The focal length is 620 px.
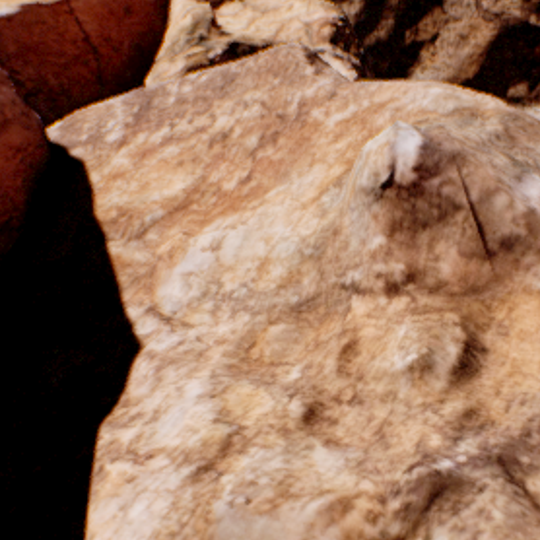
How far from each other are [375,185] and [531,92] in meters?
32.0

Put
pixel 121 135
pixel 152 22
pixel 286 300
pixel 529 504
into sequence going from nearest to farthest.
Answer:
pixel 529 504 → pixel 286 300 → pixel 121 135 → pixel 152 22

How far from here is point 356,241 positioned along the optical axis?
13.8 m

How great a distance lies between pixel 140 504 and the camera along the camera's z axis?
10598 millimetres

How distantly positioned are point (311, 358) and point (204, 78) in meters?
12.9

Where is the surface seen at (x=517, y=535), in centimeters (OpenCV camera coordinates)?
(347, 373, 790)

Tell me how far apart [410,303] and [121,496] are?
640 cm

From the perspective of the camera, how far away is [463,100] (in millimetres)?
16684

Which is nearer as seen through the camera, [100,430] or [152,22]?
[100,430]

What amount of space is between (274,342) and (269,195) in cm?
530

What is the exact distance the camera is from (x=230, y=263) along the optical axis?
16.3 meters

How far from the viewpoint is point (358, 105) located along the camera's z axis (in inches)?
720

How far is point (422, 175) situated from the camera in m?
13.0

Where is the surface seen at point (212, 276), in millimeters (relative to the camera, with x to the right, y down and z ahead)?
(-1324, 250, 16300)

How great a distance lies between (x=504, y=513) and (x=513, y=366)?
11.0ft

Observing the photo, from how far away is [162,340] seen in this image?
15092mm

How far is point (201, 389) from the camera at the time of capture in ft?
42.8

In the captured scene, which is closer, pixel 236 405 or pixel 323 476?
pixel 323 476

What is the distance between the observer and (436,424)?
10139 mm

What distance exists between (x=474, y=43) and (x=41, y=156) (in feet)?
99.0

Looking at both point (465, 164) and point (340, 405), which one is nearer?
point (340, 405)

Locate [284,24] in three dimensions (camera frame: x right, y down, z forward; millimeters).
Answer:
(1064, -12047, 33605)

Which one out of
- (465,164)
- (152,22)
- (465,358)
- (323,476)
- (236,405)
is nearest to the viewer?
(323,476)
